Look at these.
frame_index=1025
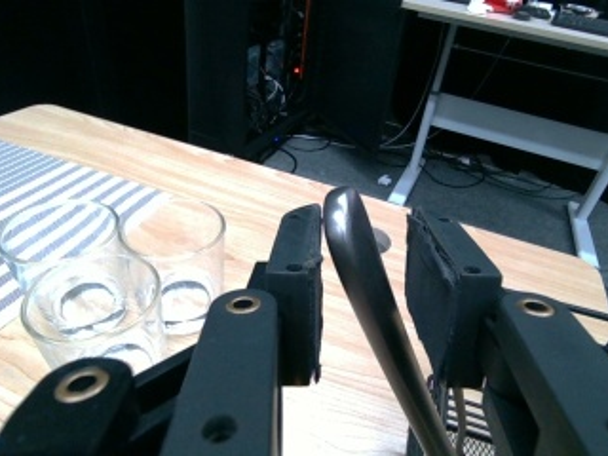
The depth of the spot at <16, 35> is 4 ft.
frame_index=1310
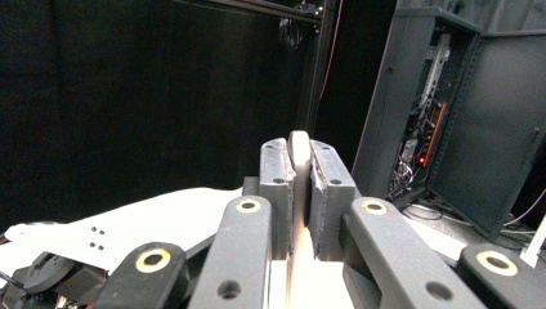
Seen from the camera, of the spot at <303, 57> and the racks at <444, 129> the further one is the racks at <444, 129>.
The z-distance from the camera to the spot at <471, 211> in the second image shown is 5 ft.
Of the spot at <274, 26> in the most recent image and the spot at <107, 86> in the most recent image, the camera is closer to the spot at <107, 86> in the most recent image.
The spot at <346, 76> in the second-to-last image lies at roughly 6 ft from the camera.
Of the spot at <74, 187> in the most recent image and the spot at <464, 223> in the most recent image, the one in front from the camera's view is the spot at <74, 187> in the most recent image.
